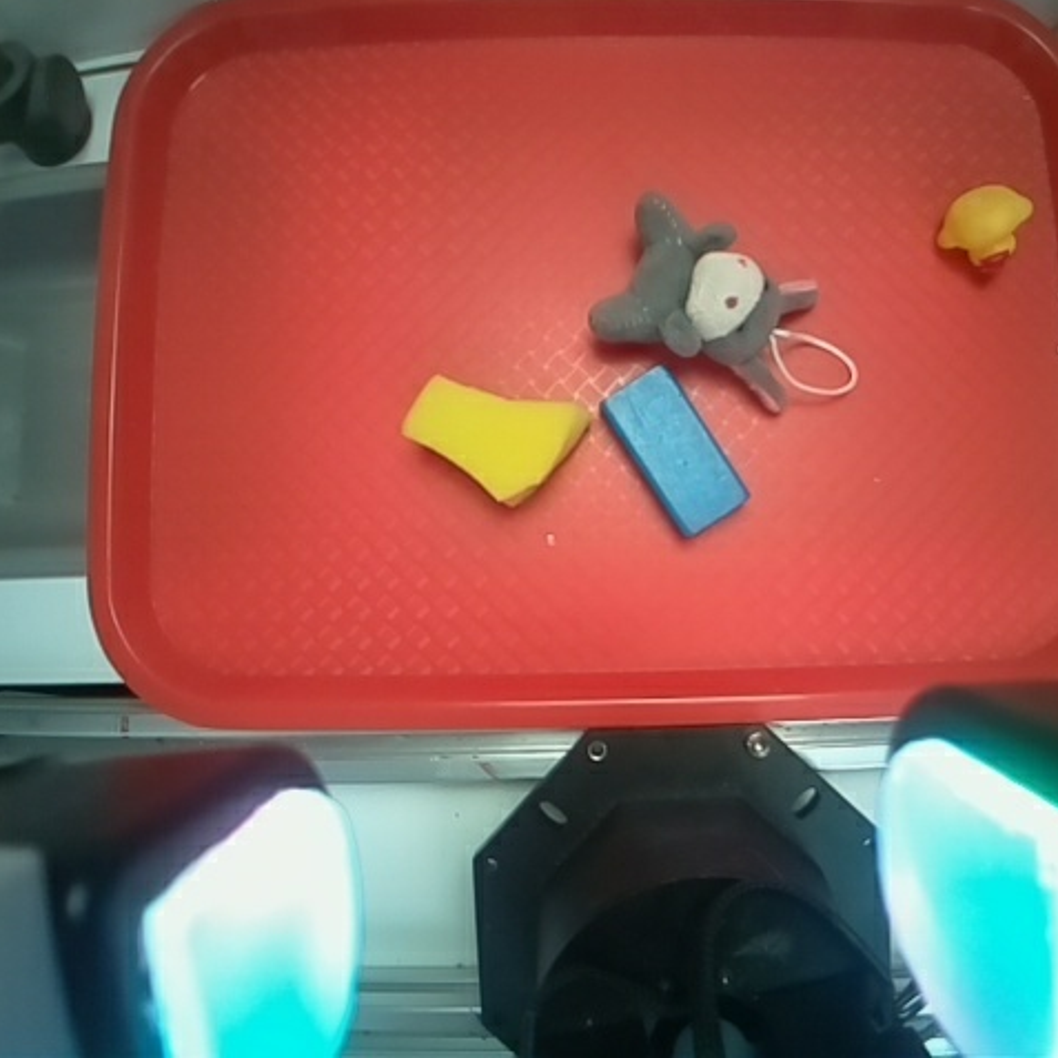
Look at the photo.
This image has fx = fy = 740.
Measure the grey plush animal near <695, 298> to the red tray near <351, 615>, straight line. Measure in cm.
17.5 centimetres
How wide is the small yellow duck near <983, 222>, so I know how far to open the claw? Measure in cm.
2.9 centimetres
